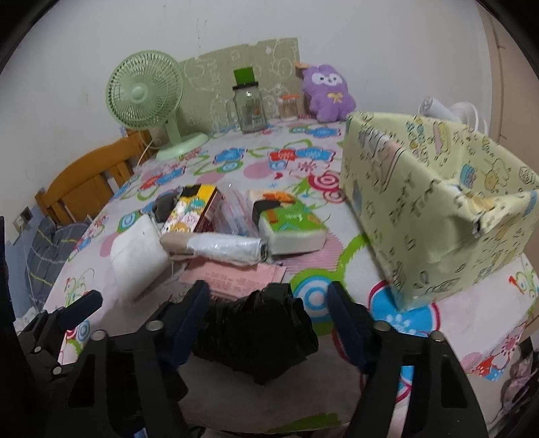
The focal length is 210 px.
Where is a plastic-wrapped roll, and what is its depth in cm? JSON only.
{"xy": [229, 248], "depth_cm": 16.0}
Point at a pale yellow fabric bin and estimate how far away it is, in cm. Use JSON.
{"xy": [442, 201], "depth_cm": 6.6}
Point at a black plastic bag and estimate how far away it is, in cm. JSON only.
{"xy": [262, 333], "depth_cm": 9.4}
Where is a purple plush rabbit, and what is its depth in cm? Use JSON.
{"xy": [332, 102], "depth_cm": 46.1}
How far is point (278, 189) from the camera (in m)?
0.27
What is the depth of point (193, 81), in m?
0.51
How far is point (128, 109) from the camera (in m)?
0.36
